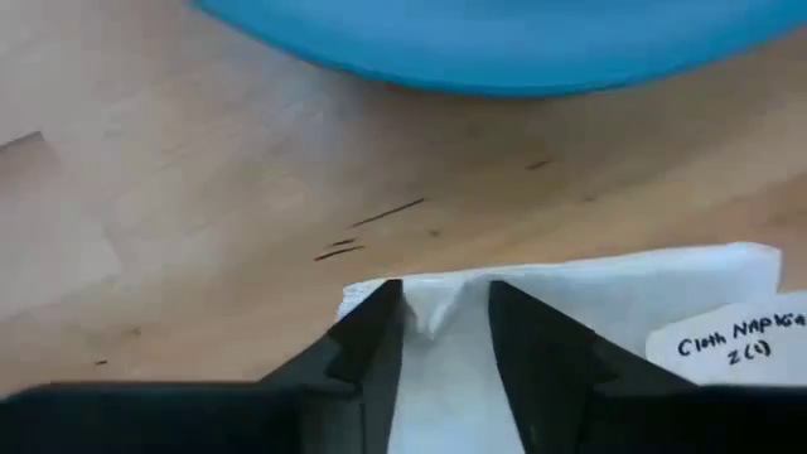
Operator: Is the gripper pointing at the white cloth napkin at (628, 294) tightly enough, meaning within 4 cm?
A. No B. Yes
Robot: A. No
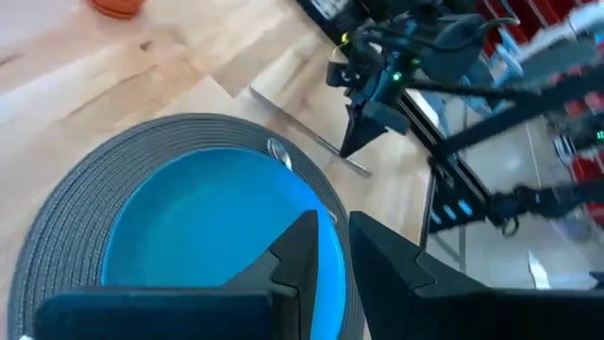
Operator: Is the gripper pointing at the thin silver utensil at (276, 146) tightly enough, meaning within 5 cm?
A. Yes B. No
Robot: B. No
